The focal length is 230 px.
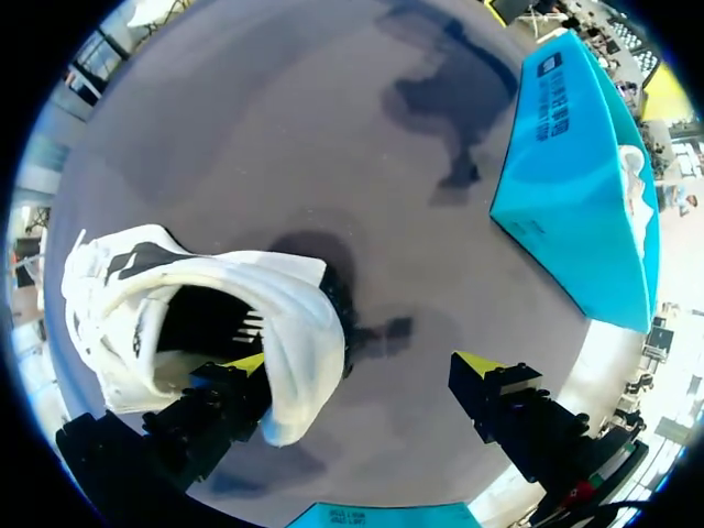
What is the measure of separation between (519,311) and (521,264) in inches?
2.07

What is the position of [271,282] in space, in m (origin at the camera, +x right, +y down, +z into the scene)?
(-0.045, 0.005, 0.102)

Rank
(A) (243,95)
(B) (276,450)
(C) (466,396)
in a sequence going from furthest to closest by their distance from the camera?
(B) (276,450), (A) (243,95), (C) (466,396)

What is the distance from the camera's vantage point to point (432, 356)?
196 millimetres

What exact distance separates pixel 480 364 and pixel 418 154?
0.566 ft

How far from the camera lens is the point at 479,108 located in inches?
7.57

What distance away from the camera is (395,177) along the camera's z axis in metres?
0.18

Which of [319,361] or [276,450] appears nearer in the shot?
[319,361]

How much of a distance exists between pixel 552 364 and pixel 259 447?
15.68 inches

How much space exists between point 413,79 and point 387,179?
0.13 m

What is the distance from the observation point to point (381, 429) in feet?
0.63

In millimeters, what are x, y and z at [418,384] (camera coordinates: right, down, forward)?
(48, 107, 196)

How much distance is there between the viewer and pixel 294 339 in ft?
0.25

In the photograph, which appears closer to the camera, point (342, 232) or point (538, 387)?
point (538, 387)

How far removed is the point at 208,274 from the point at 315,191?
108 millimetres

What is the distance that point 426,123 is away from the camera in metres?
0.18

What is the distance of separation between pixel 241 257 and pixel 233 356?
70mm

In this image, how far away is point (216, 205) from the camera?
0.15 meters

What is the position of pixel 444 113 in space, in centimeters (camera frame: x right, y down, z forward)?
(7.8, -15.8, 18.5)

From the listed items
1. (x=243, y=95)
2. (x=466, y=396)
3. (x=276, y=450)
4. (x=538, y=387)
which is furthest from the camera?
(x=276, y=450)

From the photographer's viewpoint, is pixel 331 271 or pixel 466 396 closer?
pixel 466 396

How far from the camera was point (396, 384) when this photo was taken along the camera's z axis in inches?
7.54

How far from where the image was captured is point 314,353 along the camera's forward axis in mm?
78
